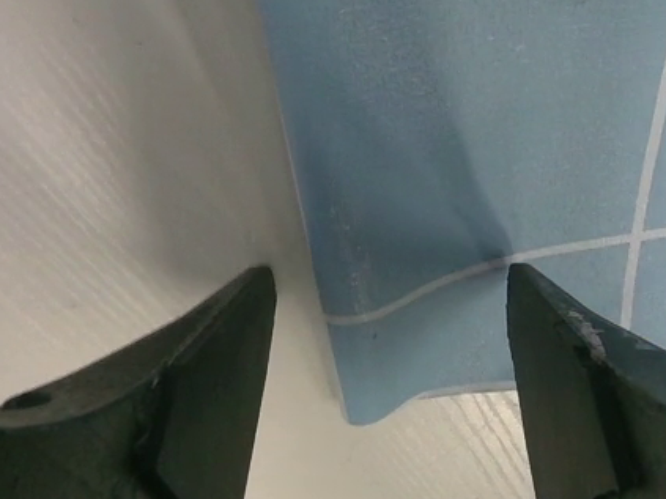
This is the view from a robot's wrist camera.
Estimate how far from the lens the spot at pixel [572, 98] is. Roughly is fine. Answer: Around 12 cm.
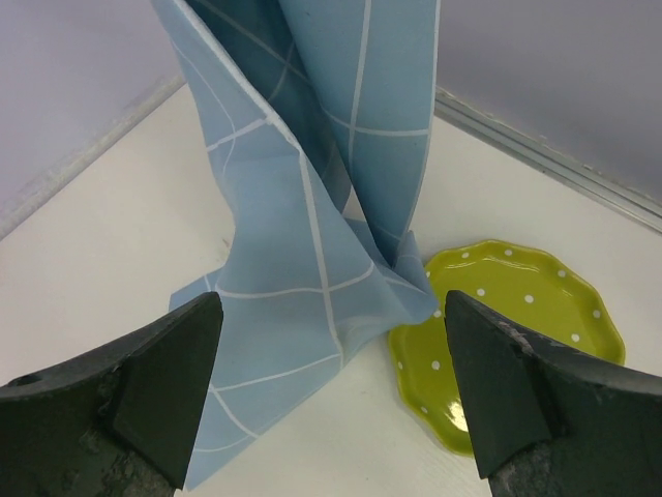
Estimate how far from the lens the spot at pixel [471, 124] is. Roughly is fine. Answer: Around 49 cm.
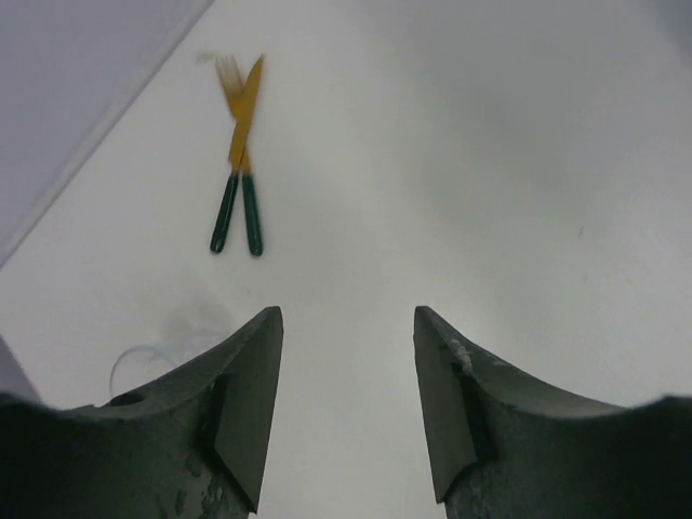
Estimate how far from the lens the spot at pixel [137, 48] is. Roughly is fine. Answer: Around 41 cm.
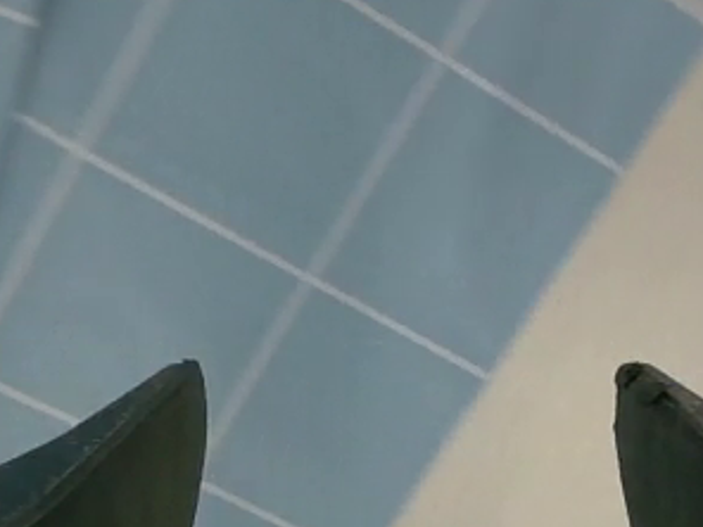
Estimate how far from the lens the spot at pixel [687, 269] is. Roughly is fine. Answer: Around 31 cm.
